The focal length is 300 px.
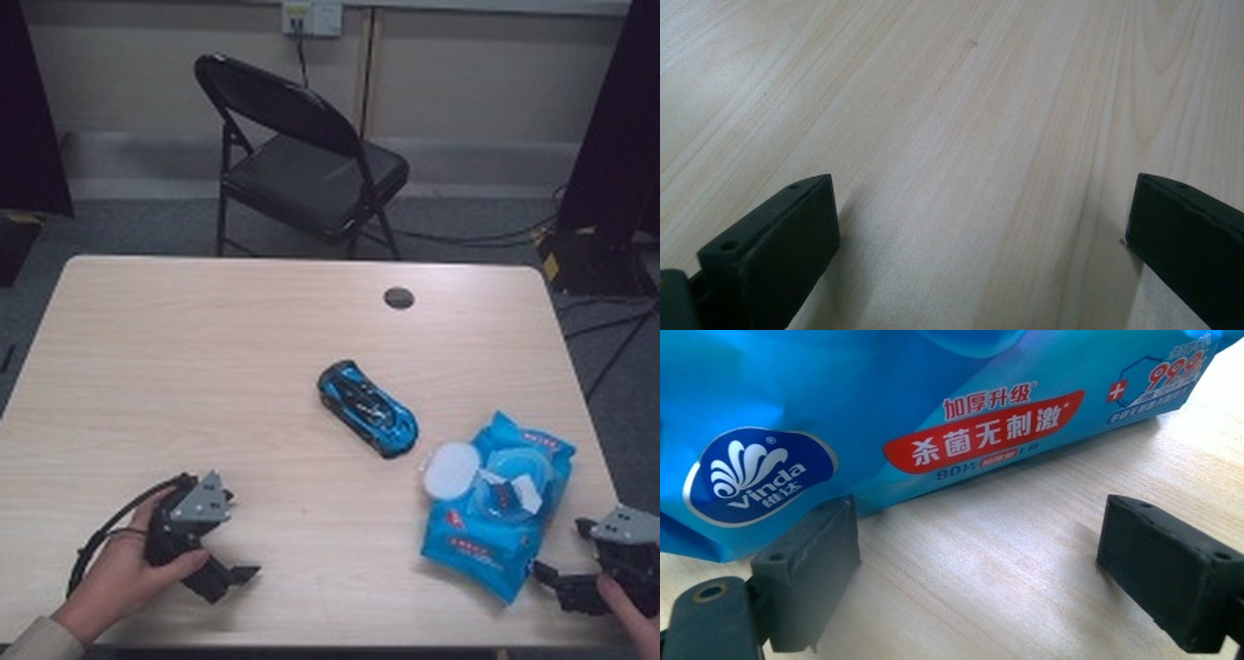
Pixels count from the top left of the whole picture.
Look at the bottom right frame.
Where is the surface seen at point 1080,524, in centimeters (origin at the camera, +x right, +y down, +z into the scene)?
(4.6, 1.1, 10.6)

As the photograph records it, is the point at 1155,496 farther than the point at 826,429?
Yes

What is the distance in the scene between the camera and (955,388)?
80 mm

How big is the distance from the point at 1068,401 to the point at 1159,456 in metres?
0.054

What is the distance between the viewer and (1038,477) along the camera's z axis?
0.116 metres

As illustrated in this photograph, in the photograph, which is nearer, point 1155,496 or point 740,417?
point 740,417

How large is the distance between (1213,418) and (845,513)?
0.504 feet

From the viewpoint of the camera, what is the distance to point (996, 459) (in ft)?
0.343

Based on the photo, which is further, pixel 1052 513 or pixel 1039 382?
pixel 1052 513

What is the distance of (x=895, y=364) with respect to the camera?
71mm

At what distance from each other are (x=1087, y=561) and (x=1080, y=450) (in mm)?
46

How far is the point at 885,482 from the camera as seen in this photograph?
0.312ft

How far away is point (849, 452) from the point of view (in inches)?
3.29

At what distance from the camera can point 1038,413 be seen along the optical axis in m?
0.095

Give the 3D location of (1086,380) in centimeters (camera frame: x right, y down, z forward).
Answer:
(4.2, -3.5, 9.2)

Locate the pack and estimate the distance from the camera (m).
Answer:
[936, 418], 0.084 m

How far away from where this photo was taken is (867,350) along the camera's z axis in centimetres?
6.6

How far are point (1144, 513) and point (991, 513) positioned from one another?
48 millimetres
